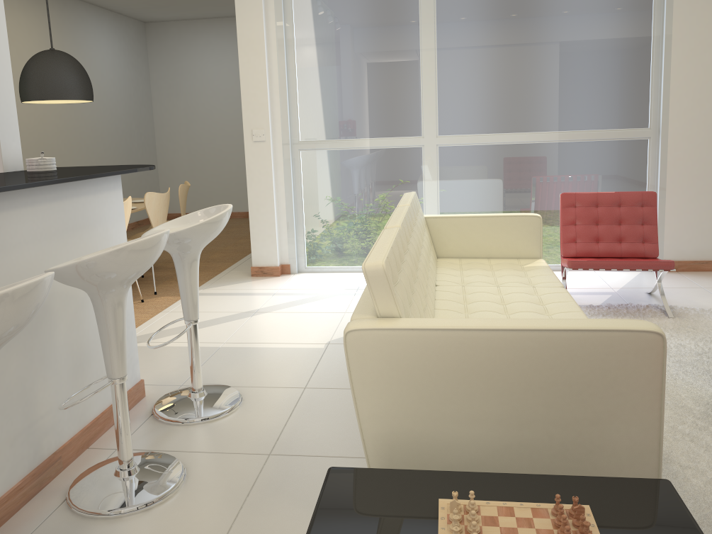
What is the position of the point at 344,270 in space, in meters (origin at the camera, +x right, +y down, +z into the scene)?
(-0.11, 0.03, 6.08)

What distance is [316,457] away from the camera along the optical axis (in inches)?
106

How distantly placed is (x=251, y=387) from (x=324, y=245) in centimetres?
278

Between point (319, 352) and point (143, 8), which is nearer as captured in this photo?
point (319, 352)

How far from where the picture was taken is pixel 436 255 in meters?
4.40

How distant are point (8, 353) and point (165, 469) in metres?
0.75

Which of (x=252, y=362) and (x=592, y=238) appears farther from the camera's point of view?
(x=592, y=238)

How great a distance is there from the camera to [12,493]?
2.37 meters

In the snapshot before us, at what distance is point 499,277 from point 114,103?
23.6 feet

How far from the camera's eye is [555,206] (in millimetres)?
5690

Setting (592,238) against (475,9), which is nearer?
(592,238)

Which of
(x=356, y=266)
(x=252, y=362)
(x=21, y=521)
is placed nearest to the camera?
(x=21, y=521)

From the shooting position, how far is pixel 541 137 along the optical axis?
5563 millimetres

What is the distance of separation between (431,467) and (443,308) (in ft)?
4.02

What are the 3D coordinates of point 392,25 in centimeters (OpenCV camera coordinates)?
(33, -218, 553)

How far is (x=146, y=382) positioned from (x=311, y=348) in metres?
1.01

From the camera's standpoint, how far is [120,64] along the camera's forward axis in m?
9.10

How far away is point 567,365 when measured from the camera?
1.92 m

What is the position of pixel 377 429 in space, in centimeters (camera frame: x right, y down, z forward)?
(7, 52, 206)

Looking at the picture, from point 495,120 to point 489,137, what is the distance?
16cm

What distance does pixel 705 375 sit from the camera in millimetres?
3339

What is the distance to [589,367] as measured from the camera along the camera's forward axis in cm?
192

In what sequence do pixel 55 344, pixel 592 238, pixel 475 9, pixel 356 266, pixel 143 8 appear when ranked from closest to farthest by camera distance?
pixel 55 344 → pixel 592 238 → pixel 475 9 → pixel 356 266 → pixel 143 8
